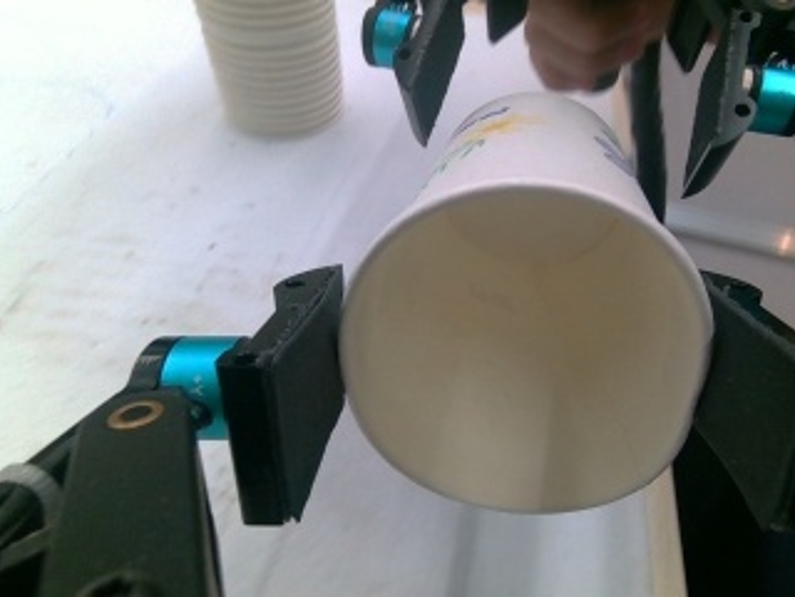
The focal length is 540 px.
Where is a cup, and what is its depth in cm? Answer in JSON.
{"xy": [269, 38], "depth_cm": 27.0}
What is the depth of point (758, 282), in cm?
113.2
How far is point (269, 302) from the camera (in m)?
0.235
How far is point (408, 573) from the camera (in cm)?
16.9
